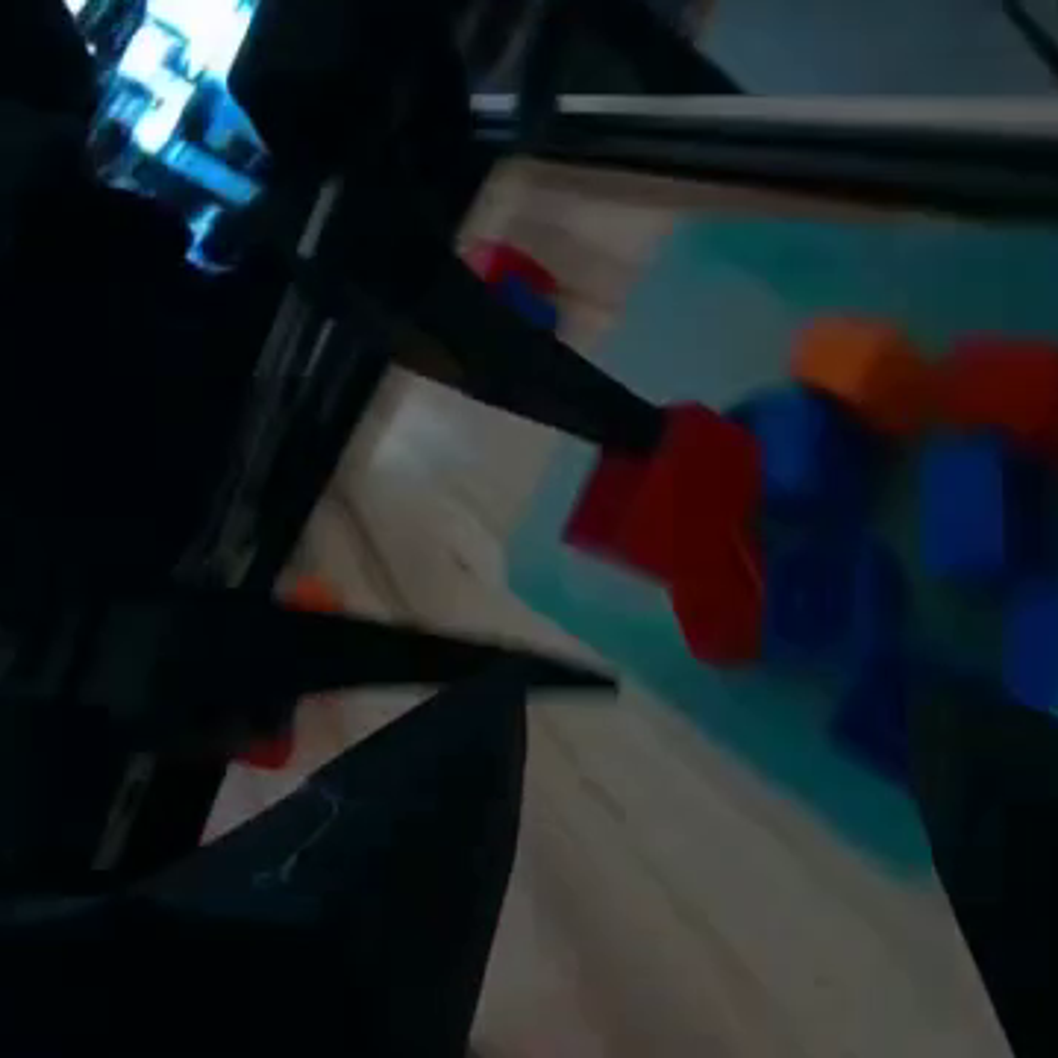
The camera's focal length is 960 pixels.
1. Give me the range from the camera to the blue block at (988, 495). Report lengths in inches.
Approximately 8.6 inches.
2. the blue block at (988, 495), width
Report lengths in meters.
0.033 meters or so.
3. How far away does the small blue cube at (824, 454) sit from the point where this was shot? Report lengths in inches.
Somewhere near 10.6 inches.
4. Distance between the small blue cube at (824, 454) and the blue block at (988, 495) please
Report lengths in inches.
2.3 inches or so.
